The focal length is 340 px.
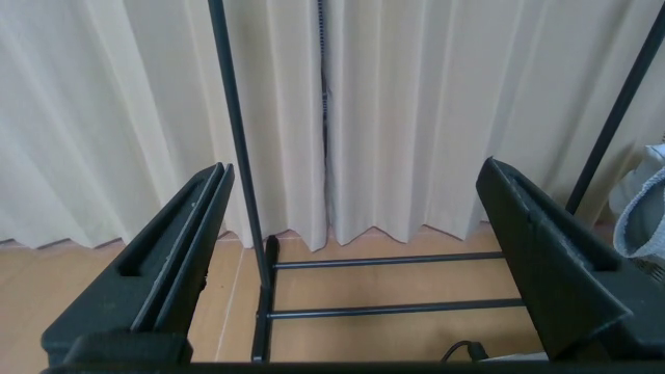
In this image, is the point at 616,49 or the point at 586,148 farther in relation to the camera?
the point at 586,148

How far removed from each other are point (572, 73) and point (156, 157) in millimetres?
1070

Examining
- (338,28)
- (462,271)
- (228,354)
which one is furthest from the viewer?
(462,271)

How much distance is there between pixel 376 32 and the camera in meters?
0.767

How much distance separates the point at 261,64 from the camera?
2.615 feet

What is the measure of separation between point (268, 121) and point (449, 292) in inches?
26.97

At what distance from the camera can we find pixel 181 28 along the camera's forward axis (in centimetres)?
73.8

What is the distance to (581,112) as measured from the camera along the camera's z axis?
0.854 m

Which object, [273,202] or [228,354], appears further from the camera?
[273,202]

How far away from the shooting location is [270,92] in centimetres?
85.0

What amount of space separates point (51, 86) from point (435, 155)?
3.145 ft

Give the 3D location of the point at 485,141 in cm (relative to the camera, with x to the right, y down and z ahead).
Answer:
(39.8, -11.3, 87.3)

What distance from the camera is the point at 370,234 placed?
3.659ft

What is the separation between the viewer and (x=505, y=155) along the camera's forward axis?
3.175 feet

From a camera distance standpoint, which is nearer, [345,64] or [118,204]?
[345,64]

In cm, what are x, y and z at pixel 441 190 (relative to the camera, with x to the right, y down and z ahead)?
(32.8, 1.5, 101.5)

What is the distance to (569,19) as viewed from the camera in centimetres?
75.4

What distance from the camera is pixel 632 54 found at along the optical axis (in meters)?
0.769

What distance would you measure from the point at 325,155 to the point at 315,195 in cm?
11.8

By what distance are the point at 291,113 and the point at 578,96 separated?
0.713 metres

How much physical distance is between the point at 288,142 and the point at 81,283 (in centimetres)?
77.2

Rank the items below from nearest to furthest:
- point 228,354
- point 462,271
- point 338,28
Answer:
point 338,28, point 228,354, point 462,271

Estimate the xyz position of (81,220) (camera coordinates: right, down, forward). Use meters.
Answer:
(-0.768, 0.109, 1.029)
